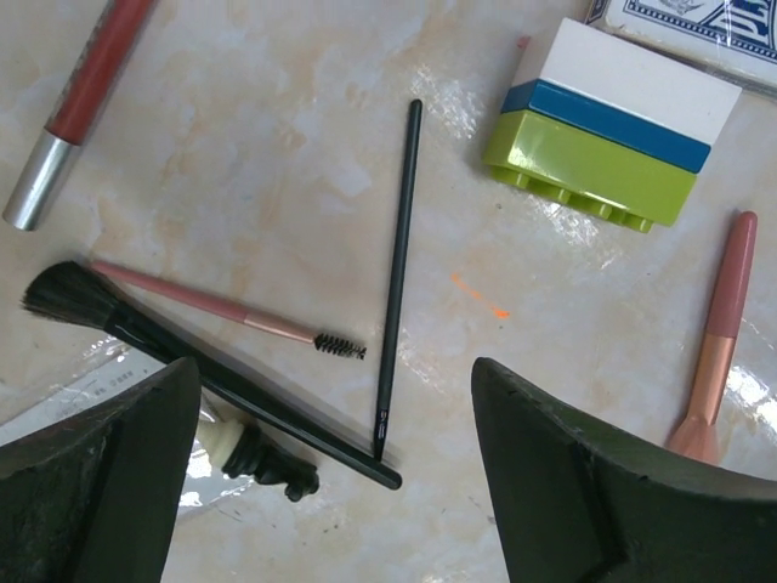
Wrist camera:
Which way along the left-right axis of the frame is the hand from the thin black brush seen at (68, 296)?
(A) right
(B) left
(A) right
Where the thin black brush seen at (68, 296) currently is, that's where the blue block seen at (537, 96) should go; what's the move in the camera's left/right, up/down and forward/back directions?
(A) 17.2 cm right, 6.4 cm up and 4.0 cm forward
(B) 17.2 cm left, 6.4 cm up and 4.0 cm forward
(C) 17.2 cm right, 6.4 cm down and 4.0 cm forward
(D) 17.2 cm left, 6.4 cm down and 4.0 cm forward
(D) 17.2 cm left, 6.4 cm down and 4.0 cm forward
